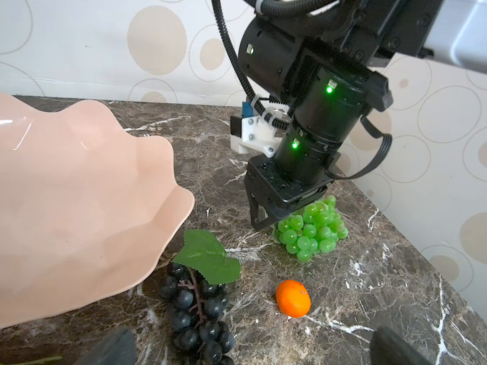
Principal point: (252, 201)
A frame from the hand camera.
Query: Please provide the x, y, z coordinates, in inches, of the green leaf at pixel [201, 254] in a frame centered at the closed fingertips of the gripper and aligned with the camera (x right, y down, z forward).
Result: (-2.1, 0.0, 6.7)
